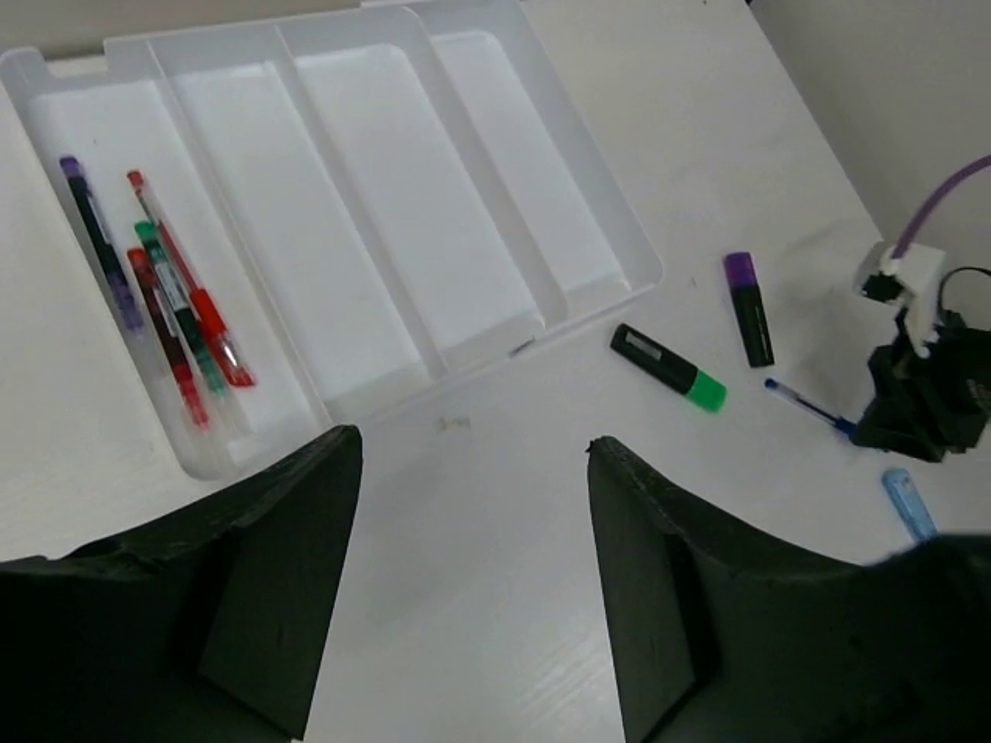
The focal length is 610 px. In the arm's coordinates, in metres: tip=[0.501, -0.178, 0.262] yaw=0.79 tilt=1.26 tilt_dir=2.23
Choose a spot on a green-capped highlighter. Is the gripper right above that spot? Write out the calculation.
Green-capped highlighter: pixel (666, 367)
Where the gripper would land: (329, 532)
Error right in the picture ≈ 0.242 m
Error up in the picture ≈ 0.136 m
Picture right, in the arm's axes = (cos(yaw), sin(yaw)) = (cos(0.79), sin(0.79)) = (0.704, 0.710)
Picture up, in the arm's axes = (-sin(yaw), cos(yaw)) = (-0.710, 0.704)
Move = error right × picture right + error up × picture up = 0.242 × (0.704, 0.710) + 0.136 × (-0.710, 0.704) = (0.074, 0.268) m
Goal = tip + move = (0.501, -0.178) + (0.074, 0.268) = (0.575, 0.090) m
Length of the move = √(0.074² + 0.268²) = 0.278 m
Lined up (within 0.02 m)? 0.278 ≥ 0.02, so no
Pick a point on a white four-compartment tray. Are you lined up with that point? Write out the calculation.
White four-compartment tray: pixel (466, 232)
Where the gripper would land: (329, 532)
Error right in the picture ≈ 0.075 m
Error up in the picture ≈ 0.218 m
Picture right, in the arm's axes = (cos(yaw), sin(yaw)) = (cos(0.79), sin(0.79)) = (0.704, 0.710)
Picture up, in the arm's axes = (-sin(yaw), cos(yaw)) = (-0.710, 0.704)
Move = error right × picture right + error up × picture up = 0.075 × (0.704, 0.710) + 0.218 × (-0.710, 0.704) = (-0.102, 0.207) m
Goal = tip + move = (0.501, -0.178) + (-0.102, 0.207) = (0.399, 0.029) m
Length of the move = √((-0.102)² + 0.207²) = 0.231 m
Lined up (within 0.02 m)? 0.231 ≥ 0.02, so no
